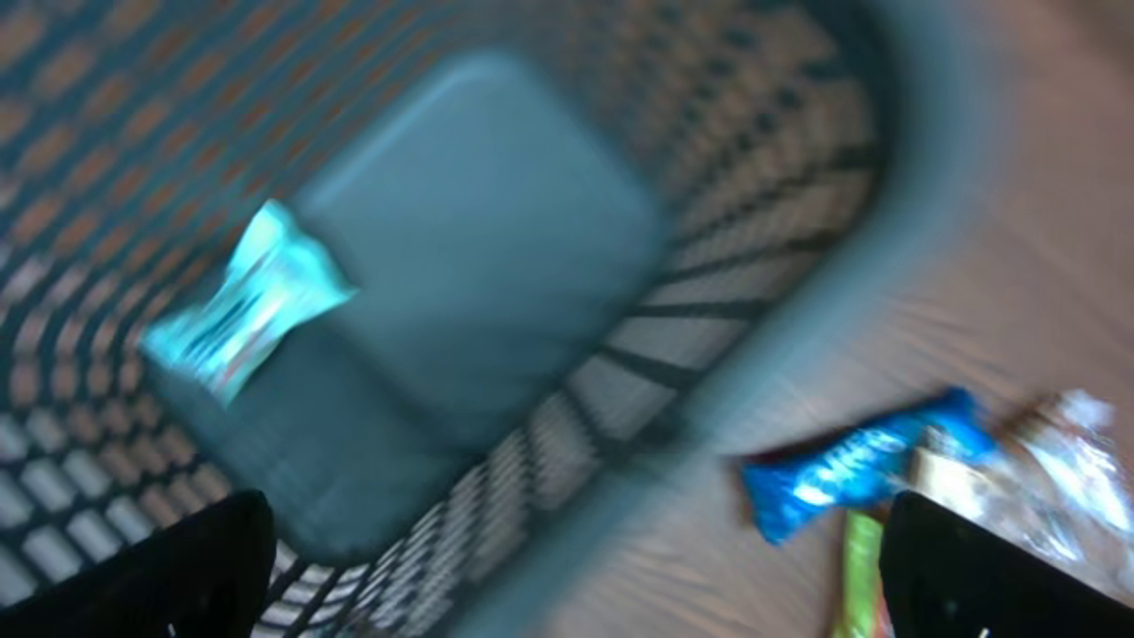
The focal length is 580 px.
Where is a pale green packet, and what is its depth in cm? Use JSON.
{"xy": [209, 342], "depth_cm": 37.9}
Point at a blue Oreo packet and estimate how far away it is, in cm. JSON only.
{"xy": [840, 477], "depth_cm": 40.9}
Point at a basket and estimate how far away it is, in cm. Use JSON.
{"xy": [612, 186], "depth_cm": 42.8}
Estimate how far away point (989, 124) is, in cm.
46.9
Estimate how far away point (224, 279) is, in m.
0.41
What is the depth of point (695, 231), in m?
0.37
